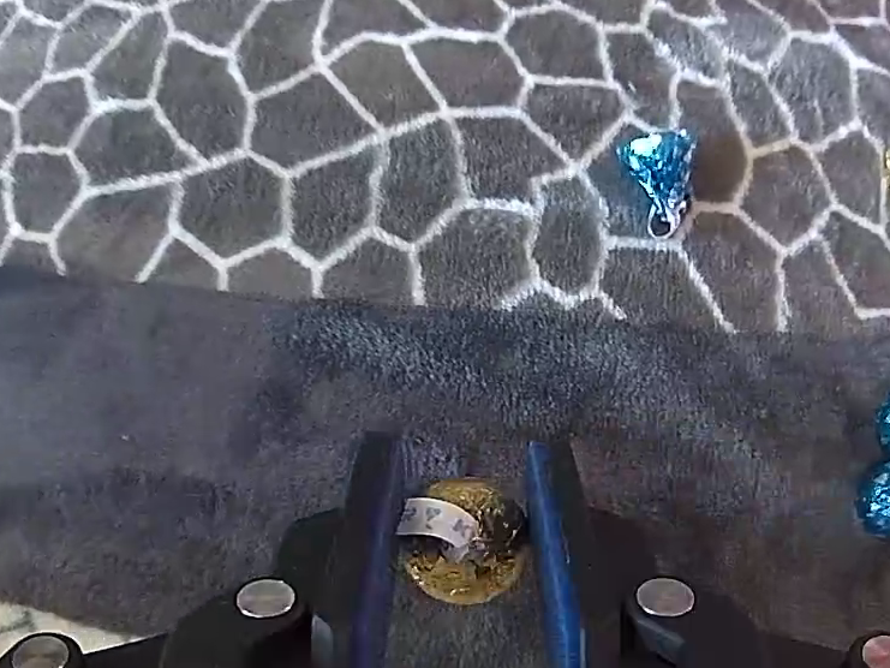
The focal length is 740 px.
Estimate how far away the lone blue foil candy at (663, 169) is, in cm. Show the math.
True size ≈ 2.6 cm
Opposite edges: (647, 131), (685, 219)
Apparent size = √((685 − 647)² + (219 − 131)²) = 96 px
Distance = focal length × true size ÷ apparent size = 740 × 2.6 ÷ 96 = 20.0 cm
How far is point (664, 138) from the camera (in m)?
0.190
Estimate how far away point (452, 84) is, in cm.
21.5
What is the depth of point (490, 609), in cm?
15.9
